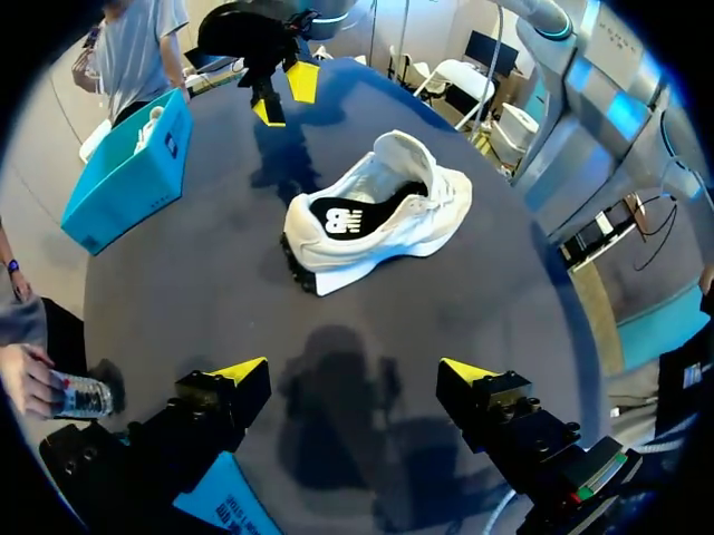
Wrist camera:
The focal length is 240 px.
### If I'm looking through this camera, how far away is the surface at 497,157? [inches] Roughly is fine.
65 inches

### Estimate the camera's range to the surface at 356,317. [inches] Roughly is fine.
11 inches

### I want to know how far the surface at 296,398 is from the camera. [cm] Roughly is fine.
24 centimetres

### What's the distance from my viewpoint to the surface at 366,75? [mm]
596 millimetres

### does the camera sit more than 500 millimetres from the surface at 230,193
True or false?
false

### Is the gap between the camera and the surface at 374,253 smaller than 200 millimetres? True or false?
false

